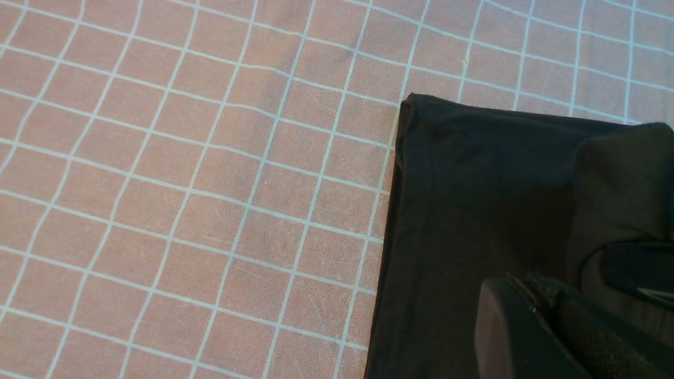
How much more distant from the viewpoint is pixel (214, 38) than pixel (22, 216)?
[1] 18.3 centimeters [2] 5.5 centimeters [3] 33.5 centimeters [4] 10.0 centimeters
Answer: 2
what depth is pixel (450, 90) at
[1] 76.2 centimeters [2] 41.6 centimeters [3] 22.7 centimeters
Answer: 2
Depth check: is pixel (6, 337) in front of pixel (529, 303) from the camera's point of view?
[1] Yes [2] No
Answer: 2
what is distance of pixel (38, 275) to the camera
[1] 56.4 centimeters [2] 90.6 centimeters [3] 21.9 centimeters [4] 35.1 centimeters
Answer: 4
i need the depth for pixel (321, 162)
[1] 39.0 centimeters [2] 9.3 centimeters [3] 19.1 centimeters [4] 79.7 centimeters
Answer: 1
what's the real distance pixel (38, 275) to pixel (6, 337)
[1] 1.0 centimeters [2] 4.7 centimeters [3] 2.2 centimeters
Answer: 2
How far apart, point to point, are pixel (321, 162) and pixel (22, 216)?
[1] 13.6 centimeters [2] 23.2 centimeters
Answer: 2
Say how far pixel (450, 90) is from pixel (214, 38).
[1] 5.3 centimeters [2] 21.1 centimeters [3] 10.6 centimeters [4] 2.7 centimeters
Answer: 2
